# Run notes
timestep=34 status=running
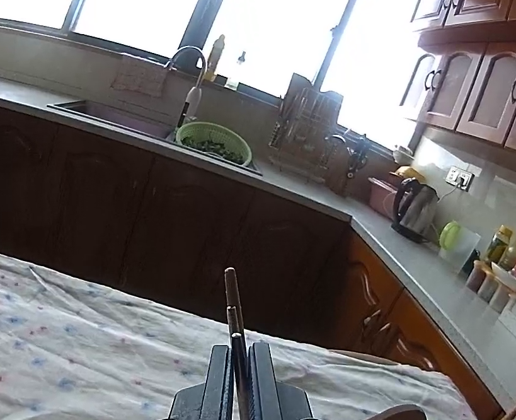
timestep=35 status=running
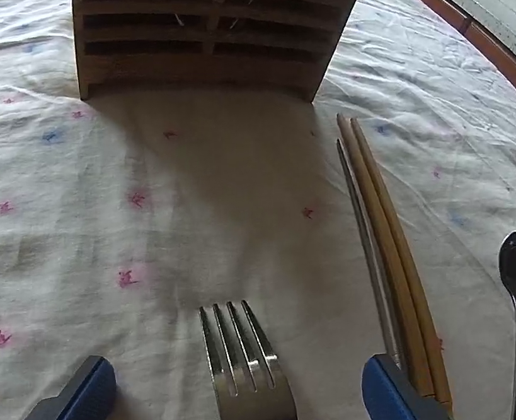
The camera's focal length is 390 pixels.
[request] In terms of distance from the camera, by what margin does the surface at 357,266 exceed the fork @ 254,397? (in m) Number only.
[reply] 0.05
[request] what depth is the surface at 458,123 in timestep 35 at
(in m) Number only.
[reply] 0.27
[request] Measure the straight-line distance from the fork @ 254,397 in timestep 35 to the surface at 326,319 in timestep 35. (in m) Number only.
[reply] 0.05
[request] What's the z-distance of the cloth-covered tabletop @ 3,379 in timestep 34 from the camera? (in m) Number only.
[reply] 0.26
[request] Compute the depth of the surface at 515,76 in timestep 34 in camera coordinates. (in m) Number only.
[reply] 1.08
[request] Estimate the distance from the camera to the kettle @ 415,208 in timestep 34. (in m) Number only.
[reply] 1.45
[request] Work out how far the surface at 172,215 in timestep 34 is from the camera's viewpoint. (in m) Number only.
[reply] 1.29
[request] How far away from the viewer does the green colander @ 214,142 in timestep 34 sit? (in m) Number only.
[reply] 1.55
